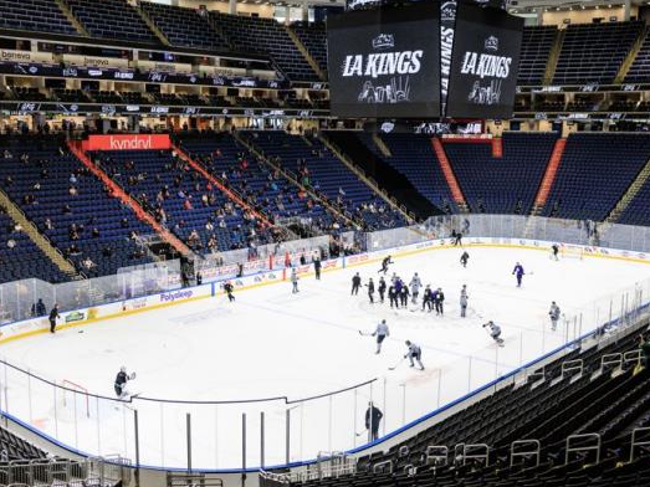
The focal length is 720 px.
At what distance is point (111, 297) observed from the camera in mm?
26091

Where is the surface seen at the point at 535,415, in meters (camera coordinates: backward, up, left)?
(-13.80, -3.26, -3.97)

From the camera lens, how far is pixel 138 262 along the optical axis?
29.1 meters

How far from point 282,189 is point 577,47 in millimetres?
25032

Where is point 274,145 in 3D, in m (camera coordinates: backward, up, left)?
(-45.95, 6.26, 3.27)

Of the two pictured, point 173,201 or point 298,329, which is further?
point 173,201

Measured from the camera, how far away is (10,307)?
22.8 metres

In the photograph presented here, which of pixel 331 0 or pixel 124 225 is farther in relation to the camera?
pixel 331 0

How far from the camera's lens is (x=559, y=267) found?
35.0 meters

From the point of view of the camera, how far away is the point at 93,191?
3314 cm

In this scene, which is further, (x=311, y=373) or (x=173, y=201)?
(x=173, y=201)

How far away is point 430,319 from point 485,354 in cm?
528

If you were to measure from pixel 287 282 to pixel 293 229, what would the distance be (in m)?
5.20

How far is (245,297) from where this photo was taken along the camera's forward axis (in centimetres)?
2946

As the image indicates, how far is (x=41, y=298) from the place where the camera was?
2390 centimetres

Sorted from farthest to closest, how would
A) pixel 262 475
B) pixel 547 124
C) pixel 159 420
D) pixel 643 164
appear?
pixel 547 124 → pixel 643 164 → pixel 159 420 → pixel 262 475

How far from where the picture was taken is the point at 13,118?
3937 cm

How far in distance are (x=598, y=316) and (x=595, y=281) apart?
29.4 ft

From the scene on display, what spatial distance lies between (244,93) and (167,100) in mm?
8526

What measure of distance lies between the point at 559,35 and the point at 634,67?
708cm

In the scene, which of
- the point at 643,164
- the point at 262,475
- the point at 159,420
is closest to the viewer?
the point at 262,475

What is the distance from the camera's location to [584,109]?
4742 centimetres

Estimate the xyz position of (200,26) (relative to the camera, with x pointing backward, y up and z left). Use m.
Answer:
(-45.80, 13.95, 7.99)
